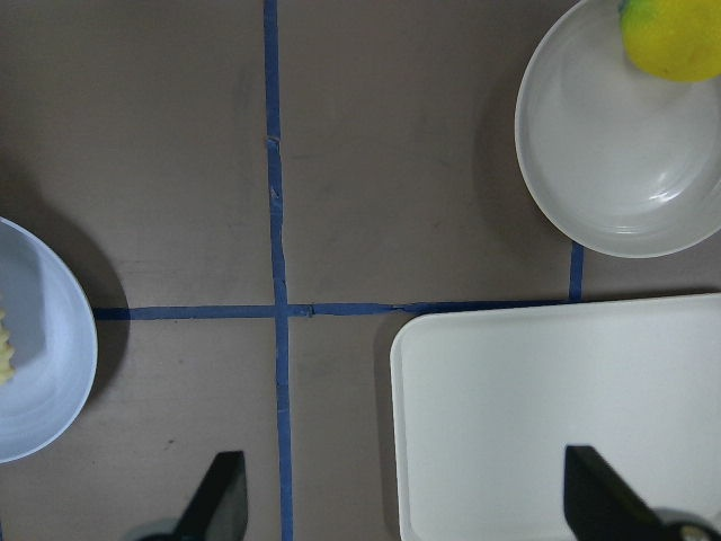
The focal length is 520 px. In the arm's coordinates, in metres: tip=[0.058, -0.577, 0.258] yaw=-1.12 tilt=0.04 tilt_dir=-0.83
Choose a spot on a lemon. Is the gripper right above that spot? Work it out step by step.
Lemon: pixel (671, 36)
Spot straight below the gripper: (366, 310)
Gap right in the image ≈ 0.202 m
Gap up in the image ≈ 0.188 m
Image right, in the arm's axes = (cos(yaw), sin(yaw)) = (cos(-1.12), sin(-1.12)) = (0.436, -0.900)
Image up, in the arm's axes = (-sin(yaw), cos(yaw)) = (0.900, 0.436)
Move = gap right × image right + gap up × image up = 0.202 × (0.436, -0.900) + 0.188 × (0.900, 0.436) = (0.257, -0.100) m
Target = tip + move = (0.058, -0.577) + (0.257, -0.100) = (0.315, -0.677) m
Distance to move = √(0.257² + (-0.100)²) = 0.276 m
Lined up (within 0.02 m)? 0.276 ≥ 0.02, so no
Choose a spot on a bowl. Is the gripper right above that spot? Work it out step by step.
Bowl: pixel (49, 320)
Spot straight below the gripper: (366, 310)
Gap right in the image ≈ -0.249 m
Gap up in the image ≈ -0.001 m
Image right, in the arm's axes = (cos(yaw), sin(yaw)) = (cos(-1.12), sin(-1.12)) = (0.436, -0.900)
Image up, in the arm's axes = (-sin(yaw), cos(yaw)) = (0.900, 0.436)
Move = gap right × image right + gap up × image up = -0.249 × (0.436, -0.900) + (-0.001) × (0.900, 0.436) = (-0.109, 0.224) m
Target = tip + move = (0.058, -0.577) + (-0.109, 0.224) = (-0.051, -0.353) m
Distance to move = √((-0.109)² + 0.224²) = 0.249 m
Lined up (within 0.02 m)? 0.249 ≥ 0.02, so no
